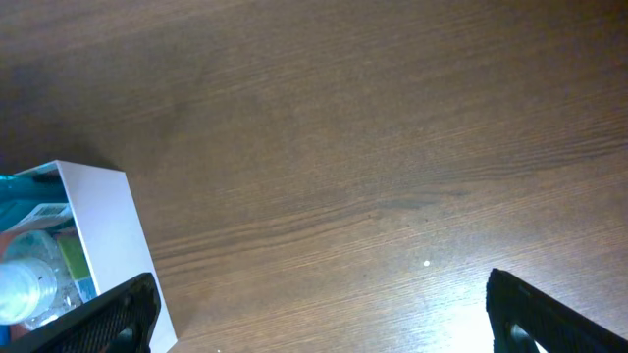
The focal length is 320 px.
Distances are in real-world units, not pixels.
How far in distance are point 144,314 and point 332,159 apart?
27.2 cm

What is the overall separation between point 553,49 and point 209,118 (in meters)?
0.392

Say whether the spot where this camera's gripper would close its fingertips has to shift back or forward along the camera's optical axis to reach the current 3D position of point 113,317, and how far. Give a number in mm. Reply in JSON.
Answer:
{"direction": "back", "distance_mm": 21}

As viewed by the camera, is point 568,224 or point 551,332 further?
point 568,224

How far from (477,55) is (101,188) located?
0.413 metres

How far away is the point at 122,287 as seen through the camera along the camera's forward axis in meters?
0.081

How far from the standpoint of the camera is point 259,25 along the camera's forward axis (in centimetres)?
35.9

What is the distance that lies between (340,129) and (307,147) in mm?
40

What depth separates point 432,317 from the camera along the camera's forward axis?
328 mm

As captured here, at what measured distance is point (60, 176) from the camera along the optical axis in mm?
266

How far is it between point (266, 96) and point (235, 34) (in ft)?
0.266

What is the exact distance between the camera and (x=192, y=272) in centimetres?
33.4

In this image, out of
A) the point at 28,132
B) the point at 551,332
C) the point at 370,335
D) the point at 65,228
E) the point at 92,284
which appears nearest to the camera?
the point at 551,332

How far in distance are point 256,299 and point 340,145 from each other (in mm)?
185

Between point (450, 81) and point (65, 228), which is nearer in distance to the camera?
point (65, 228)

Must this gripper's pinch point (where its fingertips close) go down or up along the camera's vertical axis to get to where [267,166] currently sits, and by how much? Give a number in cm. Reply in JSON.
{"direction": "up", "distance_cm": 4.5}

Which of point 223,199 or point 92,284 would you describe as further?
point 223,199

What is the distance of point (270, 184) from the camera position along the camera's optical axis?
342mm

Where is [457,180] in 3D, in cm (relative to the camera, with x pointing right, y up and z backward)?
(15.7, -0.6, -34.1)

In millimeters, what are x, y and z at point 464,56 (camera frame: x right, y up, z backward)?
(172, 134, -354)

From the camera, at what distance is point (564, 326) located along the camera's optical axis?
65 mm

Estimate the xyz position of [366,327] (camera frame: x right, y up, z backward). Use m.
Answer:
(0.057, -0.156, -0.327)

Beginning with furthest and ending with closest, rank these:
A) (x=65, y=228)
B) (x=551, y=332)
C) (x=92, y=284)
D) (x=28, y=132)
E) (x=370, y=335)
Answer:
(x=28, y=132), (x=370, y=335), (x=65, y=228), (x=92, y=284), (x=551, y=332)

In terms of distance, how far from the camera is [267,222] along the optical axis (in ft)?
1.110

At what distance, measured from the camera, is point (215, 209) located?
1.116 ft

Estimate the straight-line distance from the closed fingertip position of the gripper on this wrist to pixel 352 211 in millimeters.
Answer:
248

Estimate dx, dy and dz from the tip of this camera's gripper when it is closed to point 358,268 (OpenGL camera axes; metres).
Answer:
(0.050, -0.062, -0.238)
